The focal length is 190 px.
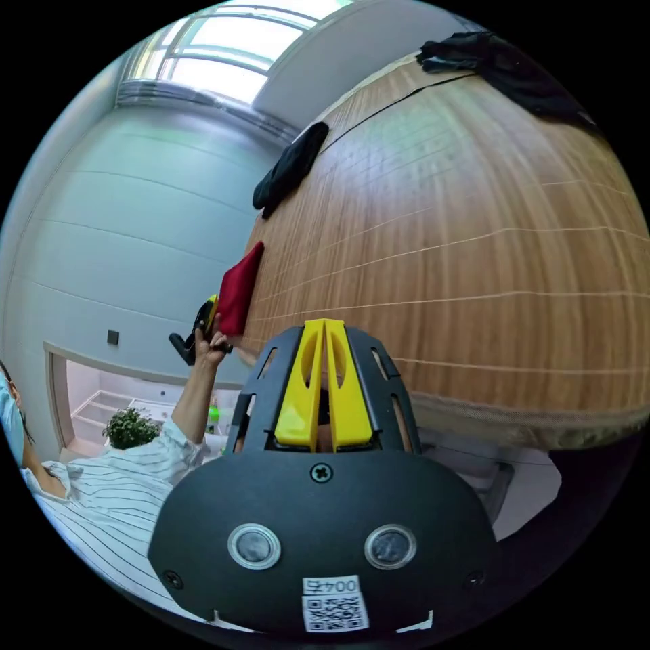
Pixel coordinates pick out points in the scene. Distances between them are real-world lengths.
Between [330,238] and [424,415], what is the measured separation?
1.407ft

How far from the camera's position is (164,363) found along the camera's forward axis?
1.288 meters

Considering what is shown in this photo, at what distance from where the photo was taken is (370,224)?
345mm

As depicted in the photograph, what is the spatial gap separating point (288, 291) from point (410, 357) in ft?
1.360

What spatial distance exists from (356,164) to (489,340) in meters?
0.556

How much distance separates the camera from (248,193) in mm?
1766

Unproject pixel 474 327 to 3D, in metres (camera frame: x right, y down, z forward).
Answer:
(0.181, -0.002, 0.185)

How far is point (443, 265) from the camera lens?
225mm

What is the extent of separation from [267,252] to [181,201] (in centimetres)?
155.8

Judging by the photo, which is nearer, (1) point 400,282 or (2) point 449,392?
(2) point 449,392

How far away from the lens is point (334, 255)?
1.367 feet

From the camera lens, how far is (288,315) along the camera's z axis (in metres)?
0.522

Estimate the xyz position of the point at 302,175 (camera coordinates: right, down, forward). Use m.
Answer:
(-0.099, -0.691, 0.673)

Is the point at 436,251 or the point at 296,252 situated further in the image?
the point at 296,252

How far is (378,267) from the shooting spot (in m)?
0.315

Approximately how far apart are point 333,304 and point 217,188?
2.221m

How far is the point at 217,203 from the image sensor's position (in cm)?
154.9

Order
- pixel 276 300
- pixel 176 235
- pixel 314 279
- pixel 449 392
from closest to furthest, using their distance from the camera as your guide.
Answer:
pixel 449 392, pixel 314 279, pixel 276 300, pixel 176 235

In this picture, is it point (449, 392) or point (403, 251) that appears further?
point (403, 251)

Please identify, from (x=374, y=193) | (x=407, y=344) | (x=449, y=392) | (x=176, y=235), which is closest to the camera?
(x=449, y=392)

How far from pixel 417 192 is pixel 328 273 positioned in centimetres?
25.6

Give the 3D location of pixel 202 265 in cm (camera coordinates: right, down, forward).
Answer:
(-117.2, -61.4, 151.9)

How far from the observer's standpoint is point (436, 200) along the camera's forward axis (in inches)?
9.29
